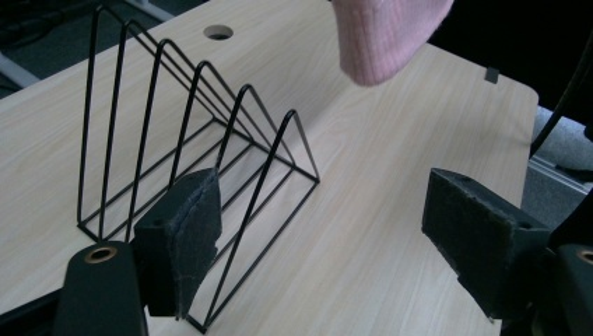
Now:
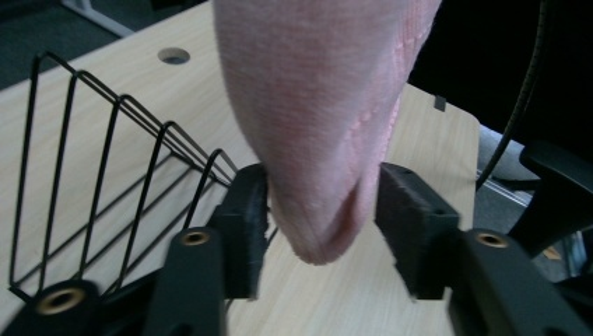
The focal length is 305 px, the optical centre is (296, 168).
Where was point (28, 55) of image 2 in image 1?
[96, 48]
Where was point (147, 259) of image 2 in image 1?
hidden
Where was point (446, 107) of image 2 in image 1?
[499, 79]
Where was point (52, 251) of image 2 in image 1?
[108, 201]
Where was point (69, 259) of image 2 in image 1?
[121, 208]
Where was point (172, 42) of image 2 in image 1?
[217, 20]
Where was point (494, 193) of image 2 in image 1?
[559, 184]
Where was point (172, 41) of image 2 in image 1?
[217, 19]
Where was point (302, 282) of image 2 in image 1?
[333, 243]
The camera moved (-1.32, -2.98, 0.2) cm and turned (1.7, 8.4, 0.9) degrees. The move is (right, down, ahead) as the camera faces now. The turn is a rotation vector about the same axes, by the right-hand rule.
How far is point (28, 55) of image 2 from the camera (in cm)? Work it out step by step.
In image 1: (96, 48)
Lens distortion: small
Corrected for the turn = (96, 48) rotated by (-1.7, -8.4, -0.9) degrees = (26, 49)
Disparity in y = 49 − 55 = -6 px, too small to triangulate
Depth by eye ≈ 136.0 cm
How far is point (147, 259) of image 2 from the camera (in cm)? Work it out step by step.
In image 1: hidden, so can't triangulate
Depth by eye ≈ 29.1 cm
